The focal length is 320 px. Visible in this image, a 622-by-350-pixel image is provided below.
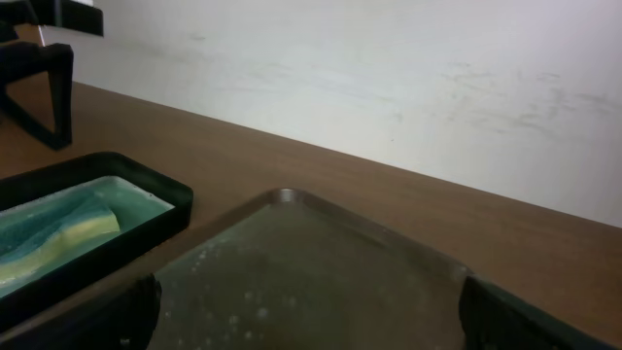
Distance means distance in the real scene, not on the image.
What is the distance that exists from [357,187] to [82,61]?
2.719ft

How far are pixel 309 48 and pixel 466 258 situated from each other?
1.480 ft

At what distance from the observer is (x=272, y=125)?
70.3cm

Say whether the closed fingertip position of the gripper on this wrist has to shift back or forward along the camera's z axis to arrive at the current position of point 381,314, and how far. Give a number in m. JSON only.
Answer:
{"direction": "forward", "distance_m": 0.211}

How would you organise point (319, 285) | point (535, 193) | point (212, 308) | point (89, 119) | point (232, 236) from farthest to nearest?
1. point (89, 119)
2. point (535, 193)
3. point (232, 236)
4. point (319, 285)
5. point (212, 308)

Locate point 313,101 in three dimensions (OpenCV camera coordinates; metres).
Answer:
(0.011, -0.148, 0.644)

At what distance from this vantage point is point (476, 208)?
52.7 centimetres

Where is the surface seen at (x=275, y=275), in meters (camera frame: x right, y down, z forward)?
(-0.034, 0.108, 0.334)

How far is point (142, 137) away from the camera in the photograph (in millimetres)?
612

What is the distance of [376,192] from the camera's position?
0.53m

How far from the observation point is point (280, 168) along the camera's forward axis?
1.854 ft

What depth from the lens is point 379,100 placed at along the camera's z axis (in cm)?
59.6

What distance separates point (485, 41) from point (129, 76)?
801mm

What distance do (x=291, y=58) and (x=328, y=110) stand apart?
126mm

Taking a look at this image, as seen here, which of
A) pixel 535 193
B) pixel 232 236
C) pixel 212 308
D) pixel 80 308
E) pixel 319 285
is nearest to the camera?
pixel 80 308

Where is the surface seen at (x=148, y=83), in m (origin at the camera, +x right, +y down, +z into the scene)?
(-0.402, -0.228, 0.788)

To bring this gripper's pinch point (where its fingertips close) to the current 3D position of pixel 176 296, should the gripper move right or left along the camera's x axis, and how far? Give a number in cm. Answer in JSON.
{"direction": "left", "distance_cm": 12.4}

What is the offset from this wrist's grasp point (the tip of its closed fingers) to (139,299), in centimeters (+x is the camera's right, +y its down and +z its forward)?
(-4.5, -0.1, -1.0)

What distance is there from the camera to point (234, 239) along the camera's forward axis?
1.233ft

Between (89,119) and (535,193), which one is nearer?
(535,193)

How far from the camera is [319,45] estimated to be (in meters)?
0.60

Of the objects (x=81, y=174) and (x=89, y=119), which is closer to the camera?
(x=81, y=174)

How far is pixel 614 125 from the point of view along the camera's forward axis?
48.2 centimetres

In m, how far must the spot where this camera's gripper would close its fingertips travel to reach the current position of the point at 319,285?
0.25

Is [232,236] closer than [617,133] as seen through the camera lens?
Yes

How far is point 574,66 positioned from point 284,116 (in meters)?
0.50

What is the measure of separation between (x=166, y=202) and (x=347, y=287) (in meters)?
0.25
